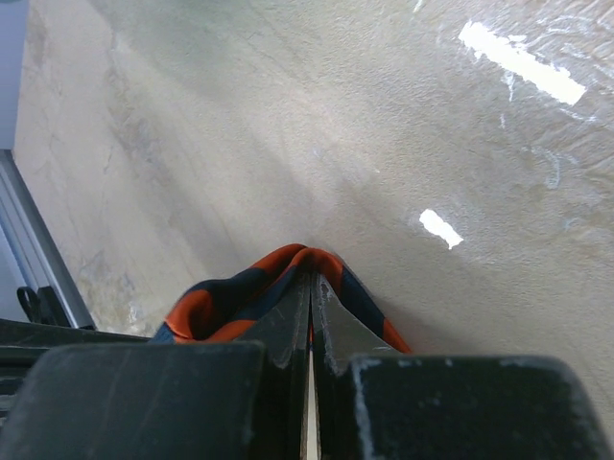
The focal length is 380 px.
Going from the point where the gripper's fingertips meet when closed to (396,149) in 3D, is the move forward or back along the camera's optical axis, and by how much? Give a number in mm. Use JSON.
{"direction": "back", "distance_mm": 19}

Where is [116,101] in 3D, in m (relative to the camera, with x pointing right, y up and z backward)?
(-0.133, 0.091, -0.251)

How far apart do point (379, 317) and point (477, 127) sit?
7.3 centimetres

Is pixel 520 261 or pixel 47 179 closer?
pixel 520 261

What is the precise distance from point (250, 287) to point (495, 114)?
0.092 m

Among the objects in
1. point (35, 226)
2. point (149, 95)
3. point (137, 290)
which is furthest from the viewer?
point (35, 226)

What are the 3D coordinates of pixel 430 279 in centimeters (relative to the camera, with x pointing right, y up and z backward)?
(3.9, -1.5, -12.8)

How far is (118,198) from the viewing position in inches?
10.40

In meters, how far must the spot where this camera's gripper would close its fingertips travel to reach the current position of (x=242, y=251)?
0.052

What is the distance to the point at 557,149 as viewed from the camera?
10.1cm

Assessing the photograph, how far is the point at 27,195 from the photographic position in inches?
16.36

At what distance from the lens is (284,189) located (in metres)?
0.165

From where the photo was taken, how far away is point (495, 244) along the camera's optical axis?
0.373 ft

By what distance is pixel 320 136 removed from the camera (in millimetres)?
149

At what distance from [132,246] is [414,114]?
0.698 ft

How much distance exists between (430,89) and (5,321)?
13.6 centimetres

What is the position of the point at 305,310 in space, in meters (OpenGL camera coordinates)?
(-0.003, -0.021, -0.106)

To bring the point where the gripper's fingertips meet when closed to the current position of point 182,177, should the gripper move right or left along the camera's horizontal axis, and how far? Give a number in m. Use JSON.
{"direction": "left", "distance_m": 0.073}

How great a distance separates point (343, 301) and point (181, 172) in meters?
0.125

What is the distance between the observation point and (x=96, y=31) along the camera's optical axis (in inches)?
10.20

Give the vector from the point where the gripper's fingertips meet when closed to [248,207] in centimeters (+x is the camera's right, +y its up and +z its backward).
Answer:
(-3.0, 3.1, -3.1)

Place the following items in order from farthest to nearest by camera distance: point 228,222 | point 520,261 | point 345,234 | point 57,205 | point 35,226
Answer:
point 35,226, point 57,205, point 228,222, point 345,234, point 520,261

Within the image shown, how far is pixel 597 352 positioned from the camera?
0.100m

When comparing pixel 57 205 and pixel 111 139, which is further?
pixel 57 205

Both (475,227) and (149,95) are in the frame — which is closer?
(475,227)

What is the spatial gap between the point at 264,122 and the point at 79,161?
0.214 metres

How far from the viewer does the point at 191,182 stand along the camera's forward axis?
0.680ft
